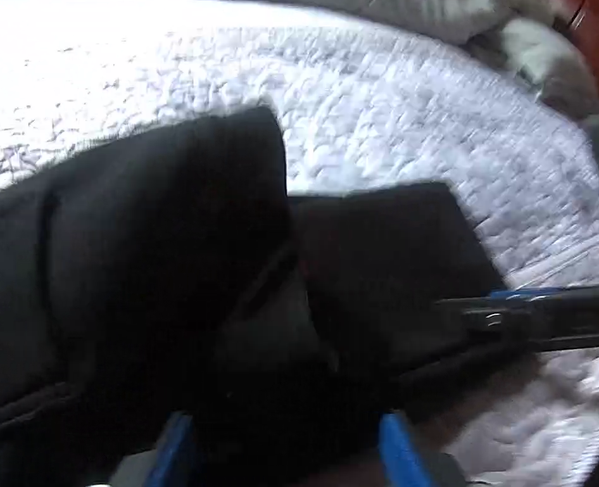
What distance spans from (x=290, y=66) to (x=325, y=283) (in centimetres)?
37.9

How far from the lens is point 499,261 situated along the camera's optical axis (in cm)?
32.5

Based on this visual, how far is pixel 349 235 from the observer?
25.6 centimetres

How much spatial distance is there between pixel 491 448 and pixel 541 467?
0.044 m

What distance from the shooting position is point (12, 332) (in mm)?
103

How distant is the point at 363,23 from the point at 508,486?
906 mm

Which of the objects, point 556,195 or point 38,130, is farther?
point 556,195

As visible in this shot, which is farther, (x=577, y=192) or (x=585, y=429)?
(x=577, y=192)

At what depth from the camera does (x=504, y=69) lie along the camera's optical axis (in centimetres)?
82.8

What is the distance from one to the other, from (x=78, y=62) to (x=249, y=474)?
53.7 centimetres

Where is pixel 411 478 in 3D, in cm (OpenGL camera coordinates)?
(2.8, -5.5, -7.9)

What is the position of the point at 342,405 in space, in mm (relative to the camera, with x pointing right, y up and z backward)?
(21, -76, -173)

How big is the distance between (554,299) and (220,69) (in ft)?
1.428

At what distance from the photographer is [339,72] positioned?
0.518 meters

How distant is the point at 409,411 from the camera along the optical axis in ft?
0.634

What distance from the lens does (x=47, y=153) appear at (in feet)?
0.899

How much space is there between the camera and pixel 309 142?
356mm

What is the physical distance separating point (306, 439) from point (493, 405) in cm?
13.5

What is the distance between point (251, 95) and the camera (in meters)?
0.399

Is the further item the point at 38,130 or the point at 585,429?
the point at 38,130

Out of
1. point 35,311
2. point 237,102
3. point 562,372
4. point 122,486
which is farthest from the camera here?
point 237,102

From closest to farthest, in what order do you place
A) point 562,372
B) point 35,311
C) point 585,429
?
point 35,311 → point 585,429 → point 562,372

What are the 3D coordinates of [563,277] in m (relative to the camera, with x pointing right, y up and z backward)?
(0.276, -0.023, -0.341)
